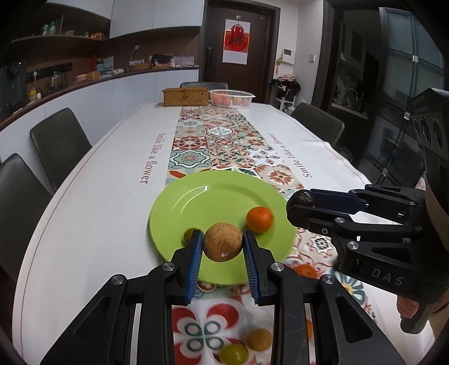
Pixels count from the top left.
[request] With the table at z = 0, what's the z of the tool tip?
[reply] 3.9 inches
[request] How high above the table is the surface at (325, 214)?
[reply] 5.2 inches
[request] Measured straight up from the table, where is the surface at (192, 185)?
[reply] 0.7 inches
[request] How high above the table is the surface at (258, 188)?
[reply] 0.7 inches
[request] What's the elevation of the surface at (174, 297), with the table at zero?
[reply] 5.1 inches
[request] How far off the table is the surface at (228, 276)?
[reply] 0.7 inches
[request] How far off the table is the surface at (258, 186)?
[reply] 0.7 inches
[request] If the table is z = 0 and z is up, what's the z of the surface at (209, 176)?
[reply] 0.7 inches
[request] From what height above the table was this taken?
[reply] 8.2 inches
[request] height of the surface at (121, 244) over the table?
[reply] 0.0 inches
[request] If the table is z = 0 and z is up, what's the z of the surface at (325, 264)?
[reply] 0.0 inches
